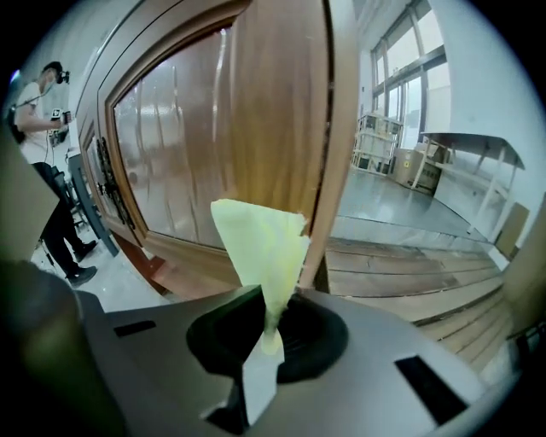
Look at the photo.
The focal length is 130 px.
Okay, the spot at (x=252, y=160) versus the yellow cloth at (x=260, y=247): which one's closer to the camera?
For the spot at (x=252, y=160) versus the yellow cloth at (x=260, y=247), closer to the camera is the spot at (x=252, y=160).
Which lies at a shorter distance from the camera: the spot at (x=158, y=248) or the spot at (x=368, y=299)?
The nearer to the camera, of the spot at (x=158, y=248) and the spot at (x=368, y=299), is the spot at (x=158, y=248).
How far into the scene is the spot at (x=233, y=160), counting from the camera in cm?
In this image, the depth of the spot at (x=233, y=160) is roughly 6.8 cm.
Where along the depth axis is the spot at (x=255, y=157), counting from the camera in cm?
The distance between the camera and the spot at (x=255, y=157) comes out to 6.4 cm.
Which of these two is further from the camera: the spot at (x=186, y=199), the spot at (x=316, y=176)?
Of the spot at (x=186, y=199) and the spot at (x=316, y=176), the one farther from the camera is the spot at (x=186, y=199).
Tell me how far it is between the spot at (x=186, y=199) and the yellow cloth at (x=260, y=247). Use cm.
A string stretched from the spot at (x=186, y=199) to the yellow cloth at (x=260, y=247) would measure 7.3 cm.
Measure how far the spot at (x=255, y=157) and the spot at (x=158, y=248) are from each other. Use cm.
As the crow flies, the spot at (x=255, y=157) to the spot at (x=158, y=248) is 20.3 cm.
